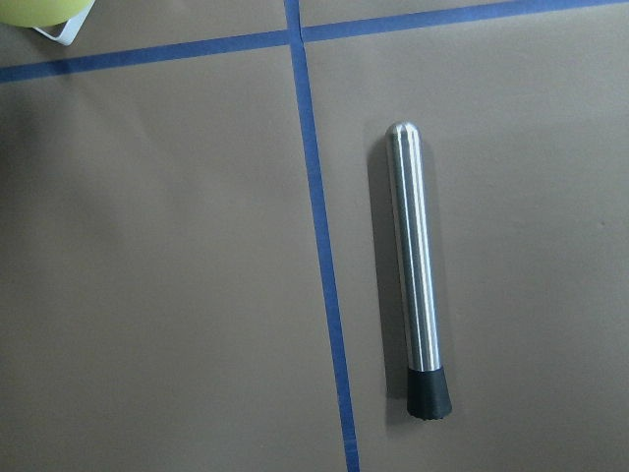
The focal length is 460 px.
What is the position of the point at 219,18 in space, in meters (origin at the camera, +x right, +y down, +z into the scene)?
(-0.064, -0.149, 0.308)

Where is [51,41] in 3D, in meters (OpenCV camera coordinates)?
(-0.177, -0.132, 0.305)

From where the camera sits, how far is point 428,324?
32.1 centimetres

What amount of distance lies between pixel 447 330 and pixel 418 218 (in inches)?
3.61

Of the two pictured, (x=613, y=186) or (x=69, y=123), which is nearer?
(x=69, y=123)

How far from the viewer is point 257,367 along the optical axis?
33.9cm

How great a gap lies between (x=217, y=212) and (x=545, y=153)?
0.24 m

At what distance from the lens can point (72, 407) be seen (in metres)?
0.34

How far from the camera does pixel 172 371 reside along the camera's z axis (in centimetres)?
33.7

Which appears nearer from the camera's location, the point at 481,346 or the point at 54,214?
the point at 54,214

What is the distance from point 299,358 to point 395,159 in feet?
0.53

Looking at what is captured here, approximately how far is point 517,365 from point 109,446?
1.030ft

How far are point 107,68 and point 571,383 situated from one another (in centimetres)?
40.9

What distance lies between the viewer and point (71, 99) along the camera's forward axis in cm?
31.1

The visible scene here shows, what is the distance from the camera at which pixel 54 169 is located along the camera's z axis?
316 millimetres

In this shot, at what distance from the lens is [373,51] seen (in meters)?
0.32

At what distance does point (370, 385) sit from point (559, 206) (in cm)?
19.2

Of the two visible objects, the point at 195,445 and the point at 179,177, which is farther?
the point at 195,445

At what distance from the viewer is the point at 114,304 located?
32.9cm

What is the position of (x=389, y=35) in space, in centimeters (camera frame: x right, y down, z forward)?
(5.1, -13.9, 31.4)

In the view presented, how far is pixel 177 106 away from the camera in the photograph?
31.4 centimetres
